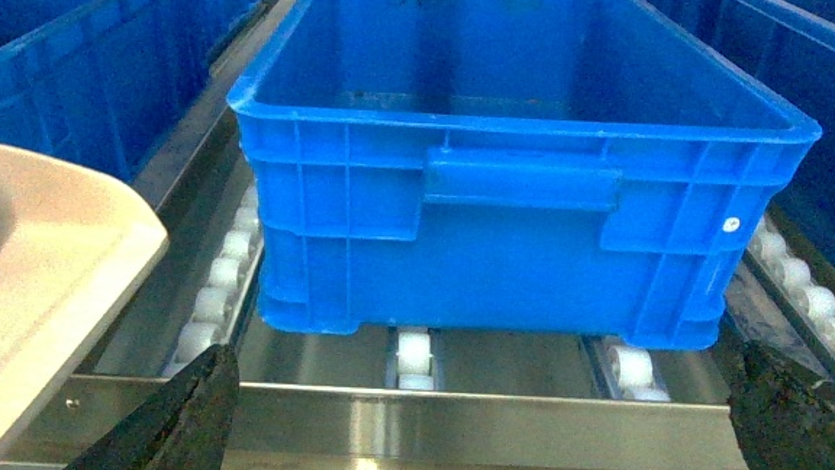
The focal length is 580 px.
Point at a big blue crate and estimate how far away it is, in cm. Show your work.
Pixel: (512, 141)
Edges: (242, 141), (795, 165)
Span in the image = √((795 - 242)² + (165 - 141)²) = 554 px
Physical span ≈ 31.3 cm
Depth = focal length × physical span / span in the image = 580 × 31.3 / 554 = 32.8 cm
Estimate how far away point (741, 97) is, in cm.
37.7
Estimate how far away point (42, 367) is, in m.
0.232
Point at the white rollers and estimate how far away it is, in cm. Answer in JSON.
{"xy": [410, 356], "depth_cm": 39.7}
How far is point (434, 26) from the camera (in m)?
0.724
